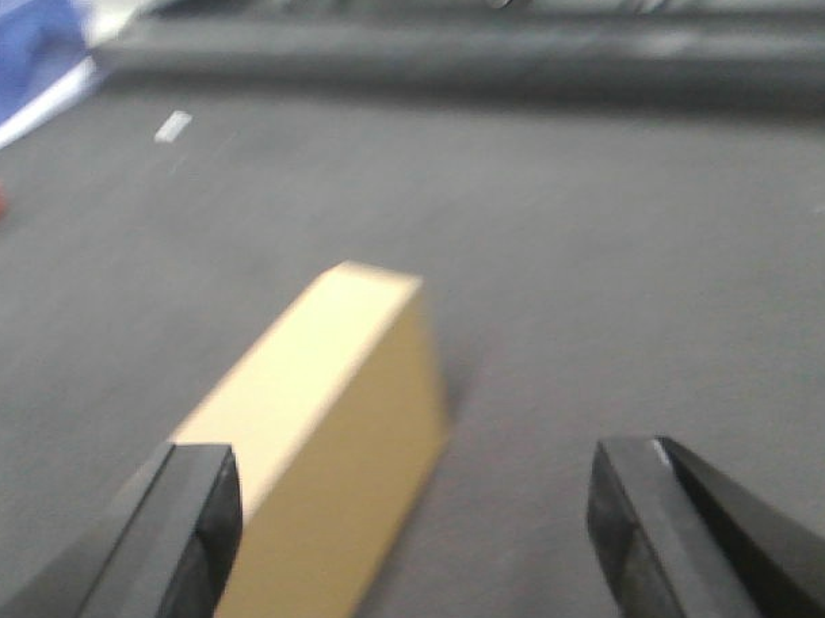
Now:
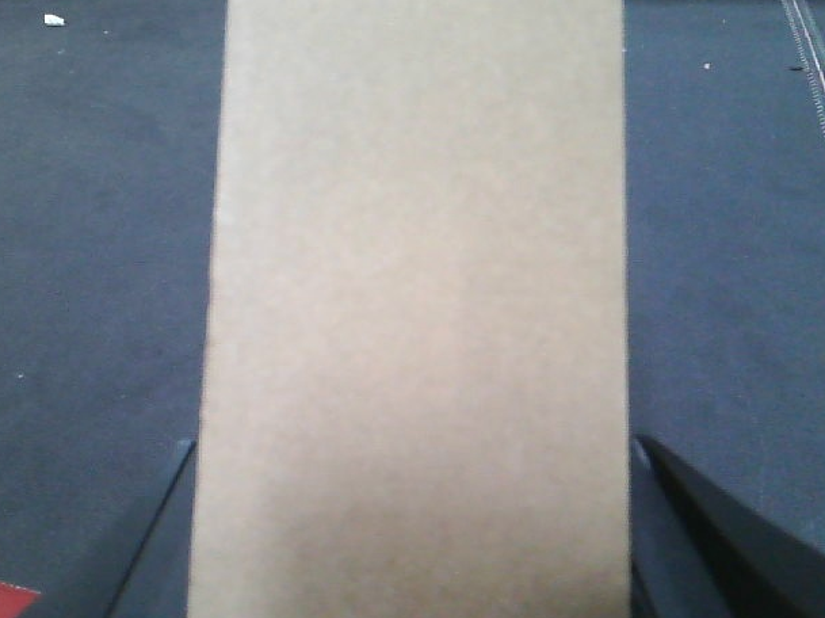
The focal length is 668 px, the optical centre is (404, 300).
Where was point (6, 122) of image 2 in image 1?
[112, 254]
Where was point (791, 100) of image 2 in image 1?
out of view
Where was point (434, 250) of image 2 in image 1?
out of view
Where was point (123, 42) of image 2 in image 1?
[239, 160]
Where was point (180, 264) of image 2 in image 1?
hidden
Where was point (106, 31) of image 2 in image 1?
[222, 146]
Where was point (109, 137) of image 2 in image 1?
[216, 282]
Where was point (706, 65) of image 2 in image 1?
out of view
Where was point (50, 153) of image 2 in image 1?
[154, 300]
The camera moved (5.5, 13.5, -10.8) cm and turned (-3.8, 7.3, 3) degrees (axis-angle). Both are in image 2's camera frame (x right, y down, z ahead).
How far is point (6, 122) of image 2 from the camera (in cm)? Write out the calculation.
In image 1: (112, 254)
Lens distortion: small
With the camera's turn undone = (112, 254) rotated by (3.8, -7.3, -3) degrees = (-2, 223)
Disparity in y = 223 − 122 = 101 px
Pixels from centre = 223 − 300 = -77 px
Depth = (focal length × move down − pixels from centre × move ahead) / disparity = (668 × 13.5 − (-77) × (-10.8)) / 101 = (9018 − 831.6) / 101 = 8186.4 / 101 = 81.1 cm
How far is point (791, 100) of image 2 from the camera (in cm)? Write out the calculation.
In image 1: out of view, so can't triangulate
Depth by eye ≈ 68.7 cm
